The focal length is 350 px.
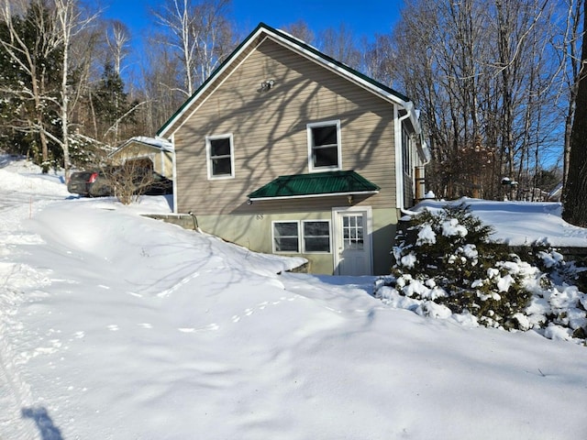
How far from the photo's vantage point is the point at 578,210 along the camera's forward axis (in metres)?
6.49

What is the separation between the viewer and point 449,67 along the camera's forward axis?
23.5 m

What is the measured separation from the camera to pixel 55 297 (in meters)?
4.63

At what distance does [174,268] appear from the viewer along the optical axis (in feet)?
22.1

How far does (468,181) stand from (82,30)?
26.9 metres

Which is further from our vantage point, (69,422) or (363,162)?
(363,162)

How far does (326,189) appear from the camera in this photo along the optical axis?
9961 mm

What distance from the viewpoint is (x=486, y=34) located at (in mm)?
21953

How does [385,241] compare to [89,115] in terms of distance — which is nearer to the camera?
[385,241]

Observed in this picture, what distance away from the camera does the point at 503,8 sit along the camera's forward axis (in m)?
20.1

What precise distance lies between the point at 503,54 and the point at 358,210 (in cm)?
1739

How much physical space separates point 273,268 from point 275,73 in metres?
6.20

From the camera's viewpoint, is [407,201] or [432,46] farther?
[432,46]

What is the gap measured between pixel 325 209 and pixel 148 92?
3444cm

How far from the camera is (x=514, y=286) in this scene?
16.3ft

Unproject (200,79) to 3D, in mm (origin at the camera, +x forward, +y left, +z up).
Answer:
(28844, 7752, 11723)

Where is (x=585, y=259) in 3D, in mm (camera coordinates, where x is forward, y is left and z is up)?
(5121, -4319, -590)

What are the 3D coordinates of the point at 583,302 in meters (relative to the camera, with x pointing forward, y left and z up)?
(4.60, -3.85, -1.09)

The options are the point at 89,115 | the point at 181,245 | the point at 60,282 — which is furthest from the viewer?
the point at 89,115

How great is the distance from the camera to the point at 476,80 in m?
22.2

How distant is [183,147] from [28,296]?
852 centimetres

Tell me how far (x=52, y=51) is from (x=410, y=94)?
83.3ft

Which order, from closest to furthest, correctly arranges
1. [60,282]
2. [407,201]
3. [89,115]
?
[60,282]
[407,201]
[89,115]
